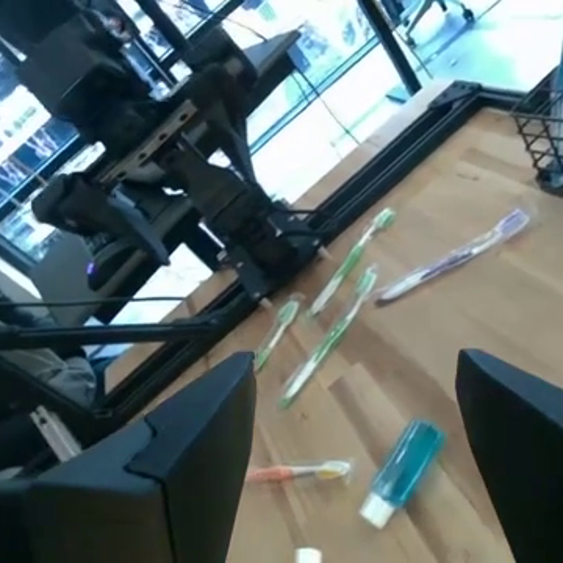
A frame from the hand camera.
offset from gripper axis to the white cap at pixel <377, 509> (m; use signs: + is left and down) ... [-0.037, 0.250]
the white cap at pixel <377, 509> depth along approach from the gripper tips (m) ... 0.212
